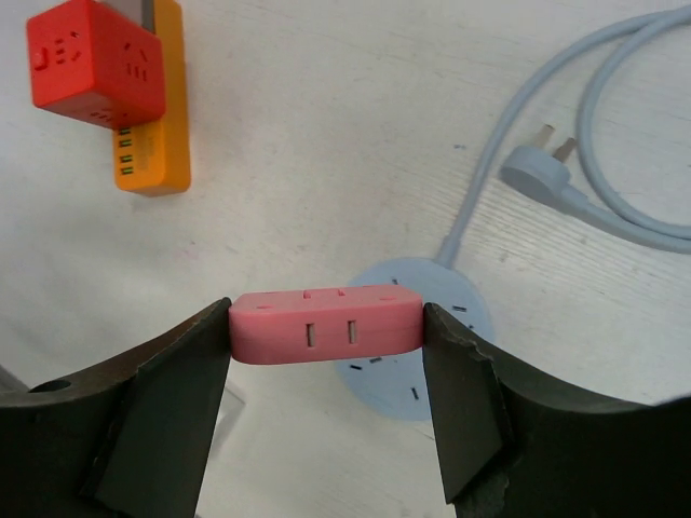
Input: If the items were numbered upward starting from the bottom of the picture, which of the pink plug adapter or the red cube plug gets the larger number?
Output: The red cube plug.
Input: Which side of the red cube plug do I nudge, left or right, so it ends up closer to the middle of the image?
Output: Left.
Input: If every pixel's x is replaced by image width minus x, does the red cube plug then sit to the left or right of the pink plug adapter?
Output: Right.
